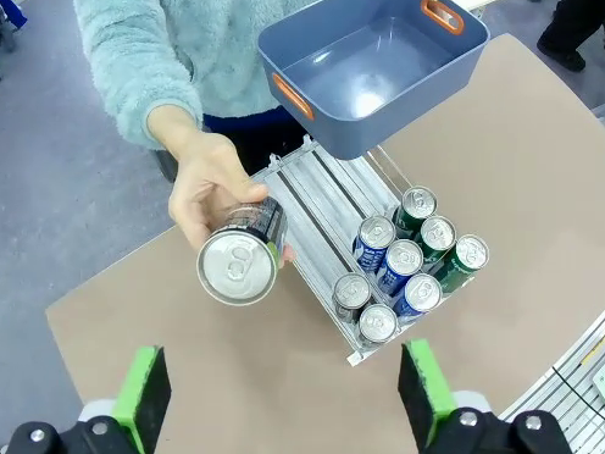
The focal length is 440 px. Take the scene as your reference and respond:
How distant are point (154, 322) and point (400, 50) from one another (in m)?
0.597

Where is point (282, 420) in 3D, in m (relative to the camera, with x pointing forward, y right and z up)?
(0.651, -0.030, -0.306)

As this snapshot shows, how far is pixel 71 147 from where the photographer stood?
191.4 cm

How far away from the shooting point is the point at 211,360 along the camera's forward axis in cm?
68.8

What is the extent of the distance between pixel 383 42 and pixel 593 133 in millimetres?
554

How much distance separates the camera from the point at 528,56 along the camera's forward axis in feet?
2.893

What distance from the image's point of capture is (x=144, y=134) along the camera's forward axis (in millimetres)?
448

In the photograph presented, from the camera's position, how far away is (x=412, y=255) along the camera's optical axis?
1.930 feet

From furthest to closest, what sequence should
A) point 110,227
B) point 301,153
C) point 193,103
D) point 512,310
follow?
point 110,227 → point 301,153 → point 512,310 → point 193,103

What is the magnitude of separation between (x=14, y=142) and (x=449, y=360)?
2.276m

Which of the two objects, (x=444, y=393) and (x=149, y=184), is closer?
(x=444, y=393)

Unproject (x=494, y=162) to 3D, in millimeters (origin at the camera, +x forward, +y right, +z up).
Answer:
(789, 372, 121)

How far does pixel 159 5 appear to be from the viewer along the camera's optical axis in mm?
518

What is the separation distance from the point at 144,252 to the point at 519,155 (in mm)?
741

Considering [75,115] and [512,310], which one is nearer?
[512,310]

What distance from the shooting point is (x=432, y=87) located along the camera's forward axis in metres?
0.511

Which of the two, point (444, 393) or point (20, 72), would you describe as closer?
point (444, 393)

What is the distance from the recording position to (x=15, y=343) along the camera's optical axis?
156.1 cm

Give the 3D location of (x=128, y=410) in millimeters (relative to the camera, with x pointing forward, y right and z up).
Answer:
(105, -46, -50)

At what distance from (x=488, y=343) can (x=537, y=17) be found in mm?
2341

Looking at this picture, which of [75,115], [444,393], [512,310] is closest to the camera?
[444,393]

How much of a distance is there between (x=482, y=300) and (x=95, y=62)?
2.276 feet

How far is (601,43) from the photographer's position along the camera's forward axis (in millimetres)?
2075
